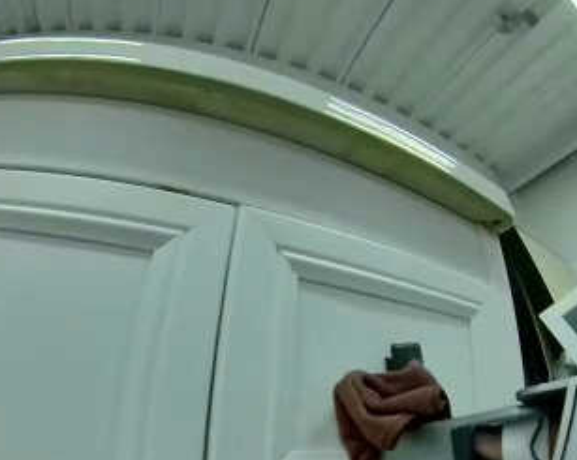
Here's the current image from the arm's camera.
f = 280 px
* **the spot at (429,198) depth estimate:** 13 inches
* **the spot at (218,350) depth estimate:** 6 inches
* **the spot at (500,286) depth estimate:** 12 inches
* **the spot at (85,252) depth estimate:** 7 inches
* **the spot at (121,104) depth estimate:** 10 inches
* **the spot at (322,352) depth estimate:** 7 inches
